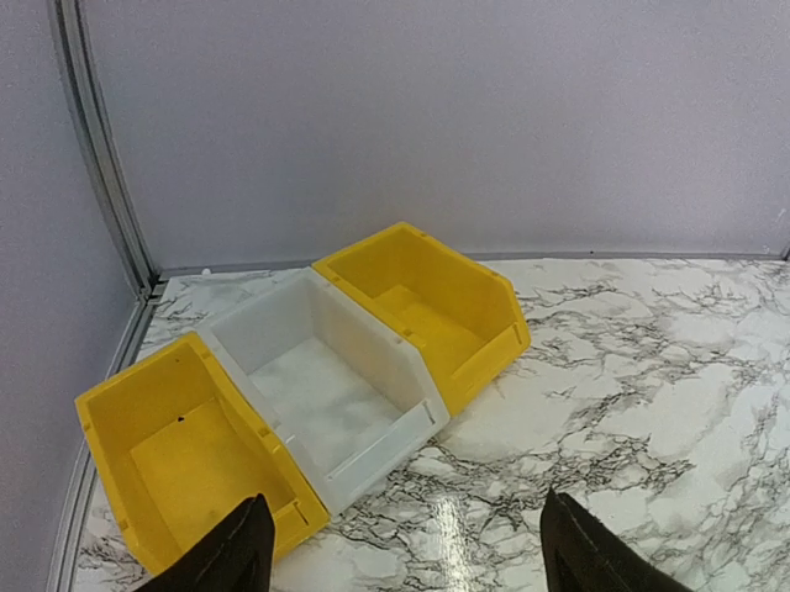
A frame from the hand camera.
the yellow bin at 446,302/the white bin at 347,394 closer to jaws: the white bin
